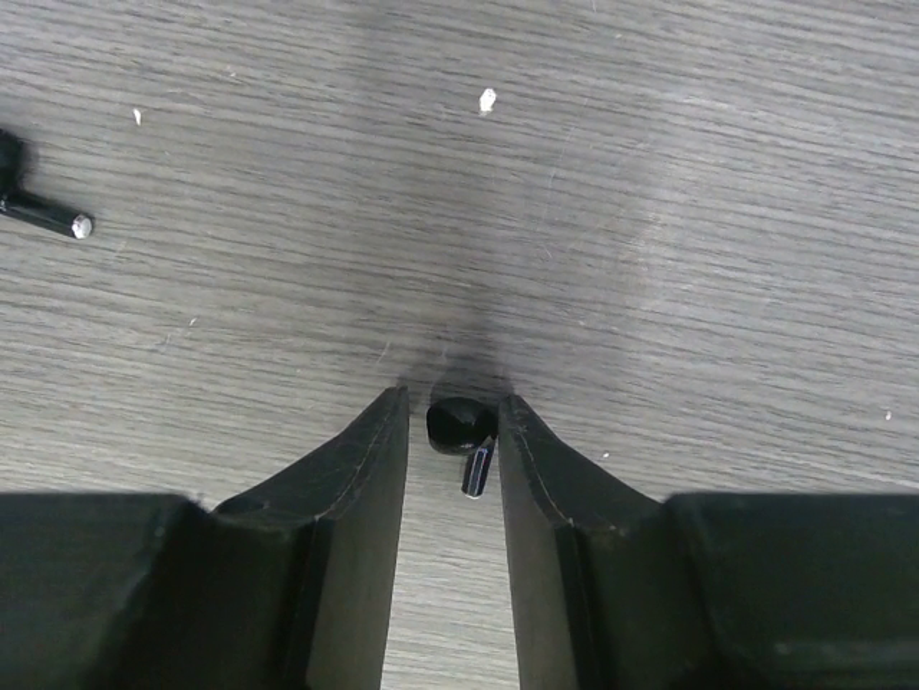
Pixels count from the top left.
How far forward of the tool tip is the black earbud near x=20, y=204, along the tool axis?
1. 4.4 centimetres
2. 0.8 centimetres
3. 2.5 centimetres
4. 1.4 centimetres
3
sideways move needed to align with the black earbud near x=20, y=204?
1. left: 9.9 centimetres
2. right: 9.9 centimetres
1
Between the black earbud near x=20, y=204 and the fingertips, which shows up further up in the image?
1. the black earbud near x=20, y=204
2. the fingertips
1
